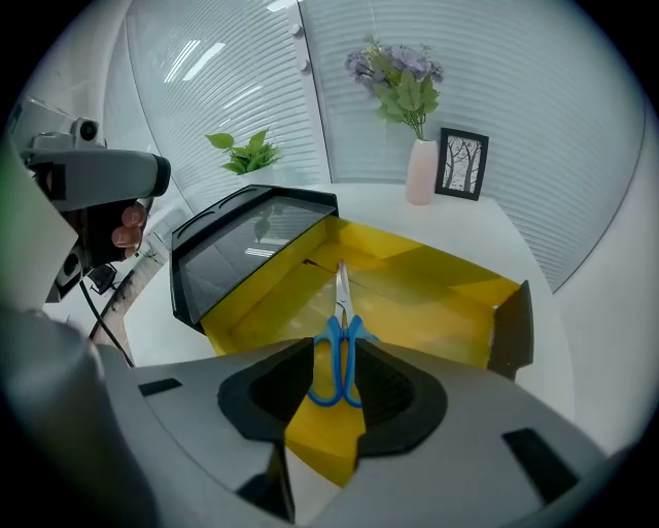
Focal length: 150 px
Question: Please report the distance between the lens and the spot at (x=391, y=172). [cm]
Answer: 38.3 cm from the camera.

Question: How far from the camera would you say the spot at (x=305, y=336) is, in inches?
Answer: Depth: 5.7 in.

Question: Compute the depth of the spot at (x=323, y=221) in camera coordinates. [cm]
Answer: Its depth is about 21.1 cm.

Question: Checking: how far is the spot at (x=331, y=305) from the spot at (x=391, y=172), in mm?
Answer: roughly 407 mm

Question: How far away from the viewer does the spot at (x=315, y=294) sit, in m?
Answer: Maybe 0.177 m.

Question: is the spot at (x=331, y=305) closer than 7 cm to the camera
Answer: no

